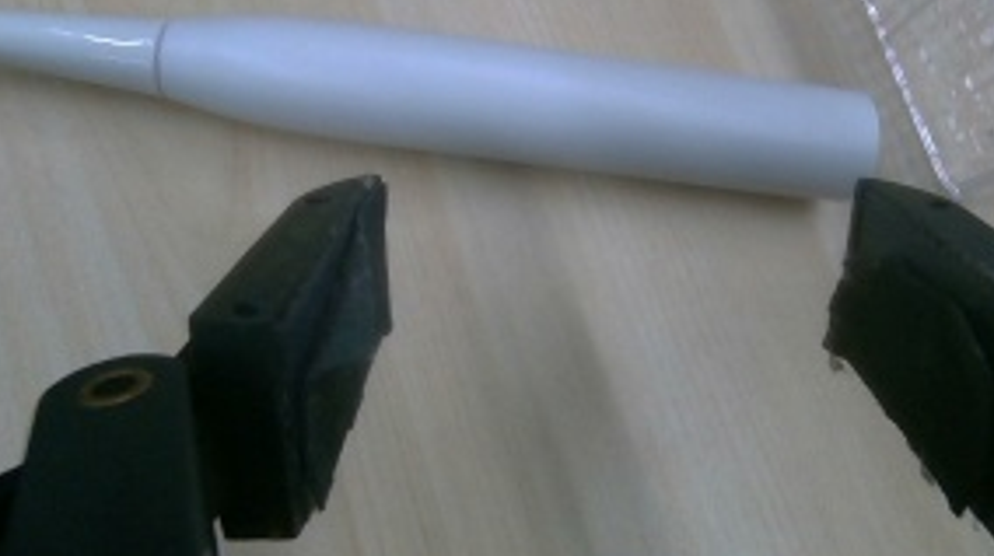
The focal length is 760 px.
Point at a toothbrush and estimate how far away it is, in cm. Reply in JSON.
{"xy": [449, 96], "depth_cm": 15.2}
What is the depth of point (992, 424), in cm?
7.3
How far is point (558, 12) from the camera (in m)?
0.186
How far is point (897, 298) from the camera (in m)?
0.088
